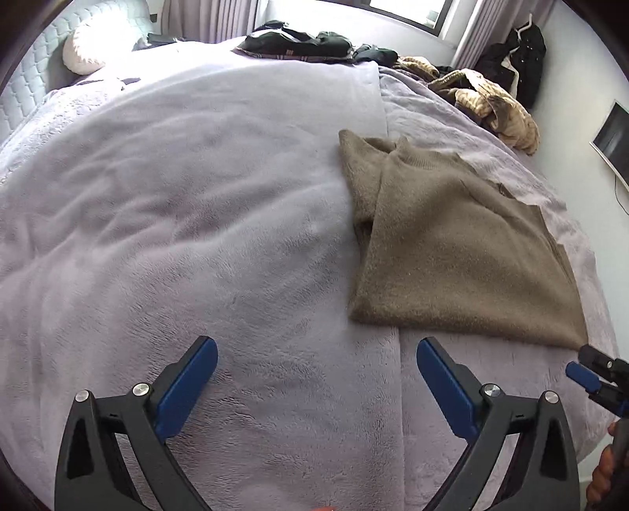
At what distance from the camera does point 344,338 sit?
14.9 cm

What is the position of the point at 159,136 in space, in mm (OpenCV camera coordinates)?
(-179, -150, 205)

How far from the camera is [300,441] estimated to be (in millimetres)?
109

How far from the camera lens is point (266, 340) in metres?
0.134

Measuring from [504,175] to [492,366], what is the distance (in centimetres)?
41.7

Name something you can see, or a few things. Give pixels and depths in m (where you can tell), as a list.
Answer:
- wall screen (613, 137)
- brown fuzzy sweater (452, 243): 0.209 m
- lilac bedcover (196, 196): 0.177 m
- tan striped garment (491, 102): 0.455 m
- round white cushion (84, 51)

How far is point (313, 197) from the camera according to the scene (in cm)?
20.2

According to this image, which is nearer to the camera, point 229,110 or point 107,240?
point 107,240

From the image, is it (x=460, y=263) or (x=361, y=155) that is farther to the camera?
(x=361, y=155)

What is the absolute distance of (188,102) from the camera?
0.817ft

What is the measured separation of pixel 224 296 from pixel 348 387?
91mm

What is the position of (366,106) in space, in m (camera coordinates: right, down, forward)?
(0.094, -0.299, 0.371)

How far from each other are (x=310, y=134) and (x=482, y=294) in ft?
0.873

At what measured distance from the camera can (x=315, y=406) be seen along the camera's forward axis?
0.122 meters

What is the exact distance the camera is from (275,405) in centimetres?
11.8

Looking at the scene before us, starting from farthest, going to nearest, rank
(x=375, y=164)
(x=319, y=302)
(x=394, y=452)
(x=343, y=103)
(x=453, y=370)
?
(x=343, y=103) > (x=375, y=164) > (x=319, y=302) > (x=394, y=452) > (x=453, y=370)

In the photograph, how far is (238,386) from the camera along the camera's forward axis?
11.5 cm
